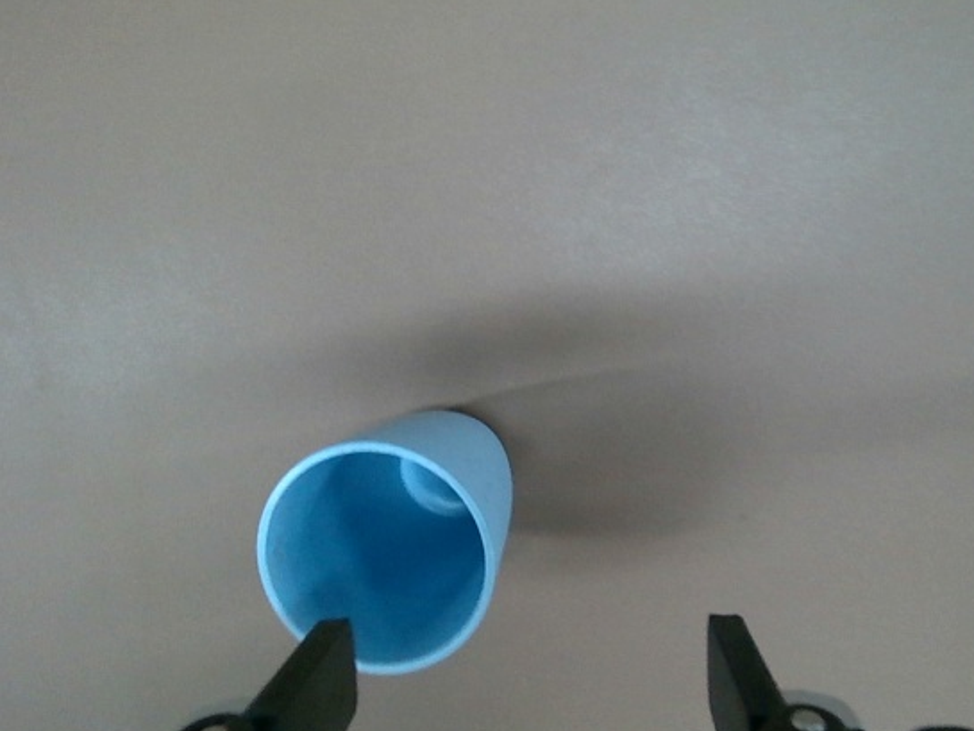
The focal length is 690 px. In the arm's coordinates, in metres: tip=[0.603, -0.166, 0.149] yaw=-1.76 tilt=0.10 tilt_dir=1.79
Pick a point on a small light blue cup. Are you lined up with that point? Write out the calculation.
Small light blue cup: at (383, 533)
Going straight down, the gripper lands at: (579, 461)
Error right in the picture ≈ -0.086 m
Error up in the picture ≈ -0.027 m
Picture right, in the arm's axes = (cos(yaw), sin(yaw)) = (cos(-1.76), sin(-1.76)) = (-0.188, -0.982)
Picture up, in the arm's axes = (-sin(yaw), cos(yaw)) = (0.982, -0.188)
Move = error right × picture right + error up × picture up = -0.086 × (-0.188, -0.982) + (-0.027) × (0.982, -0.188) = (-0.010, 0.090) m
Goal = tip + move = (0.603, -0.166) + (-0.010, 0.090) = (0.593, -0.076) m
Distance to move = √((-0.010)² + 0.090²) = 0.091 m
Lined up (within 0.02 m)? 0.091 ≥ 0.02, so no
